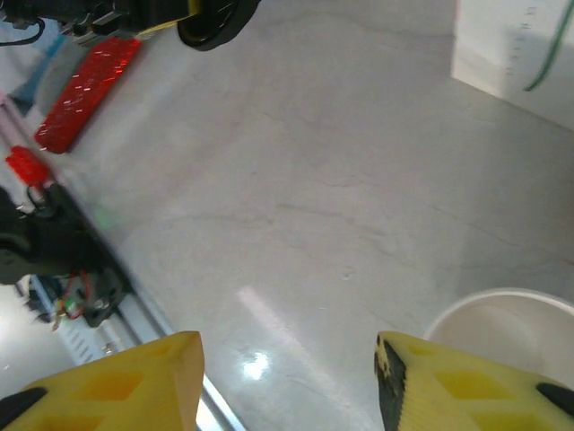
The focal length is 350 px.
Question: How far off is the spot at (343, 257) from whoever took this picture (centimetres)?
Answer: It's 30.8 cm away.

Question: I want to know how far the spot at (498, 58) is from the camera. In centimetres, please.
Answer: Roughly 23.2 cm.

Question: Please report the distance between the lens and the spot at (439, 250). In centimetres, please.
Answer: Around 27.9 cm.

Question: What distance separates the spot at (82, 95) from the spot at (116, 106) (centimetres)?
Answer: Best guess: 4.2 cm.

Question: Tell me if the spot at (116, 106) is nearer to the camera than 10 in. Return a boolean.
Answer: False

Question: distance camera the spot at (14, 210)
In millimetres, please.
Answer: 344 mm from the camera.

